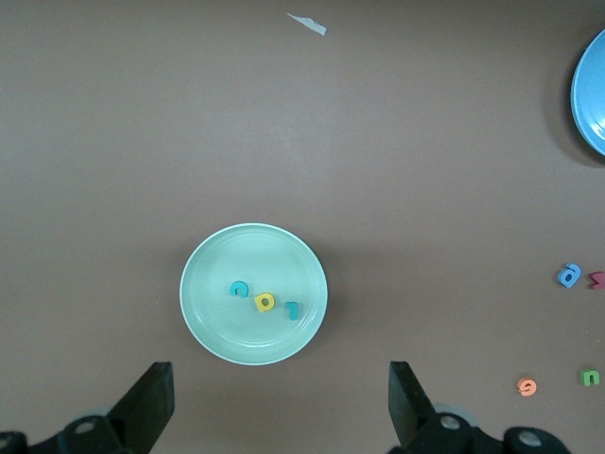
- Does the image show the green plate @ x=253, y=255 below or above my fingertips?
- above
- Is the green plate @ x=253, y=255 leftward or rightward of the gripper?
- left
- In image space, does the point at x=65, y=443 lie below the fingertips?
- yes
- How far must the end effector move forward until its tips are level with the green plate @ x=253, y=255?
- about 342 mm
